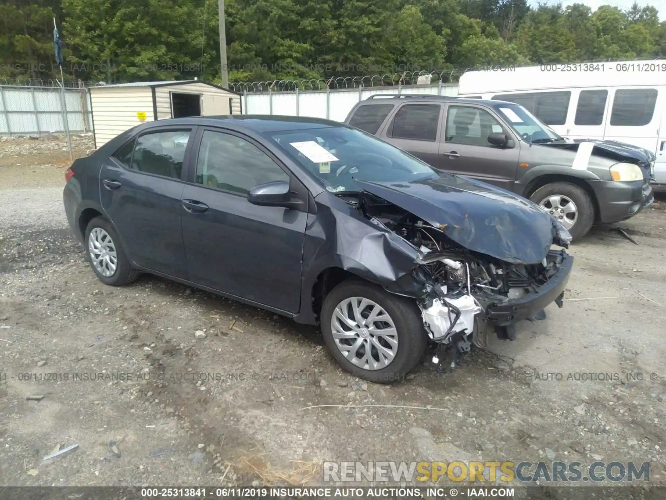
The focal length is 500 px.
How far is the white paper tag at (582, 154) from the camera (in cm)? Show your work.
Edge pixels: (587, 141), (578, 170)
True size ≈ 37.3 cm
Size in the image = √((587 - 578)² + (170 - 141)²) = 30 px
Depth = focal length × true size / size in the image = 500 × 37.3 / 30 = 621.7 cm
